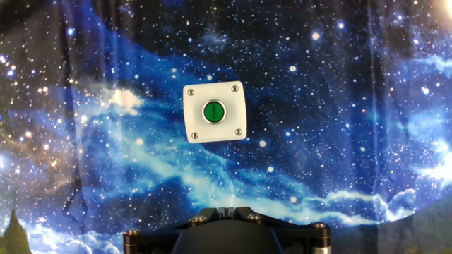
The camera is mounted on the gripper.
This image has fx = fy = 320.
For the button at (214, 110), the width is 2.5 centimetres.
